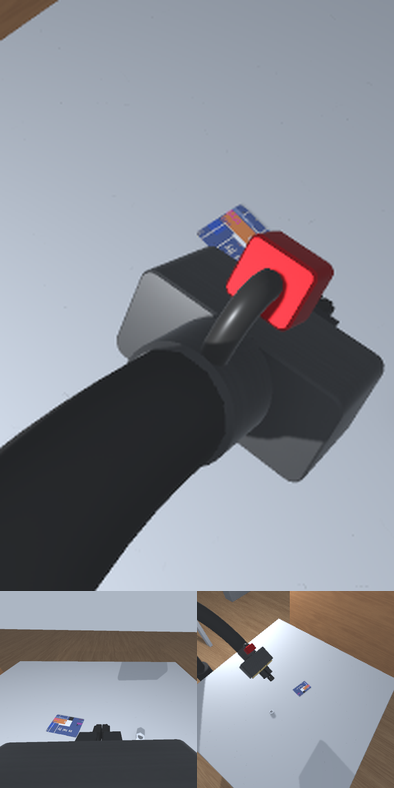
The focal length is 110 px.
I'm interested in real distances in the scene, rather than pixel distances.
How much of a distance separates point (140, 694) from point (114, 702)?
4.21 inches

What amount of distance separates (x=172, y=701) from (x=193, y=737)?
12.9 cm

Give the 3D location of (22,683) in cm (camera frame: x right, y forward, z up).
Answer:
(-30.3, 47.3, 2.6)

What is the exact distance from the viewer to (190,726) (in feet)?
0.86

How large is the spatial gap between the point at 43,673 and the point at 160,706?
513 millimetres

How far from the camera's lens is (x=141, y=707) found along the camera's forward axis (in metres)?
0.33

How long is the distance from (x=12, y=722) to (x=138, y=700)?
1.251 feet

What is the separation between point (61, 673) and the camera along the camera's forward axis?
51.9 centimetres

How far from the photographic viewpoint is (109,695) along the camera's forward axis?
0.38m

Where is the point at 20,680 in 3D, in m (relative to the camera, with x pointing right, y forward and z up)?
(-0.322, 0.490, 0.039)

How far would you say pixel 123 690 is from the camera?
39.9cm

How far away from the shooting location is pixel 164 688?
15.30 inches

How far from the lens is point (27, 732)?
0.977 feet

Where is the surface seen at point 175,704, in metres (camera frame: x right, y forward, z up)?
(0.262, 0.326, -0.051)

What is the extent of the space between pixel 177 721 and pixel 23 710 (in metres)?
0.46

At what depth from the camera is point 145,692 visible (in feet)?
1.25

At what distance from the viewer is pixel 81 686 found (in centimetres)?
43.5
